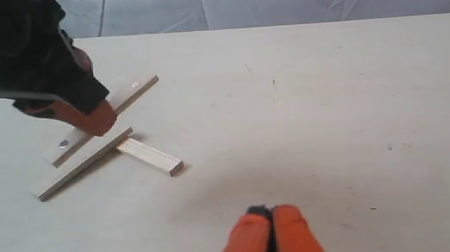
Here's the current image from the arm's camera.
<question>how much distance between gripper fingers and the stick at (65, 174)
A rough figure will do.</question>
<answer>Something like 36 cm.</answer>
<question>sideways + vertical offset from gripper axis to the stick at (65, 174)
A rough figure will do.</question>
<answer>Move 20 cm left and 12 cm down.</answer>
